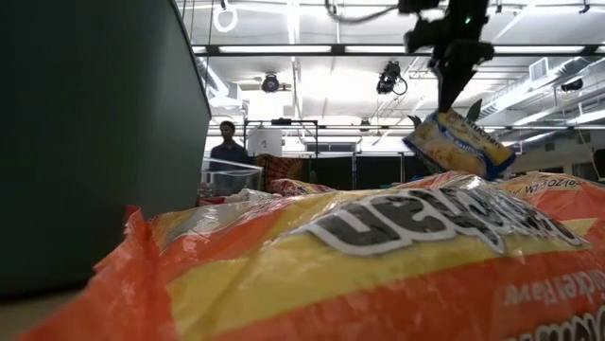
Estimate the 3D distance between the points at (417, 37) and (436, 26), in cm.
2.9
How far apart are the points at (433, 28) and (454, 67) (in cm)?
6.6
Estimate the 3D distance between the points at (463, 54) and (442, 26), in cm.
8.8
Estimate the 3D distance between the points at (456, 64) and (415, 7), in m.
0.118
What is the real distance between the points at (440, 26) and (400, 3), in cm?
7.7
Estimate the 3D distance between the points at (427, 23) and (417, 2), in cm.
5.5
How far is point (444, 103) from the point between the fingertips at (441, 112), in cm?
1.6
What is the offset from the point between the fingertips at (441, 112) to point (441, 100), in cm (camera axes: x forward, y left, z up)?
-1.2, 0.5, 1.6
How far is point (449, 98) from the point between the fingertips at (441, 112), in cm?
2.6
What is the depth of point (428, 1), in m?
0.477
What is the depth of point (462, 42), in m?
0.406
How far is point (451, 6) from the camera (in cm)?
46.8
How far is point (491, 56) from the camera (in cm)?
40.2
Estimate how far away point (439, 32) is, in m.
0.470
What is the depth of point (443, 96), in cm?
49.9
